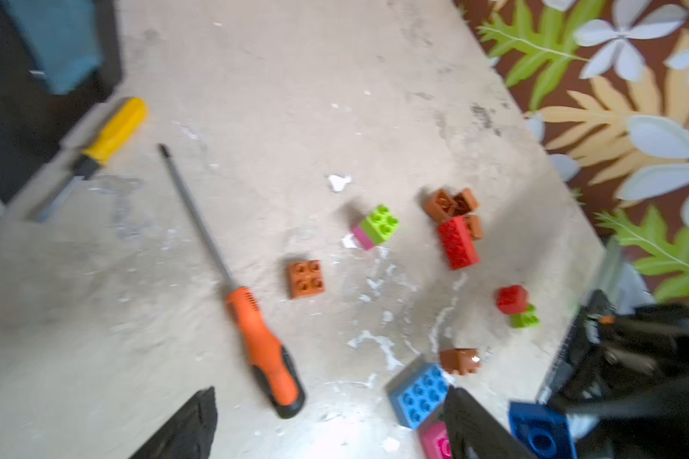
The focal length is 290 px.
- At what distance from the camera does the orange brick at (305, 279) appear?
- 28.3 centimeters
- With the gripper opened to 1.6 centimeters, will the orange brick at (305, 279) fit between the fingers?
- no
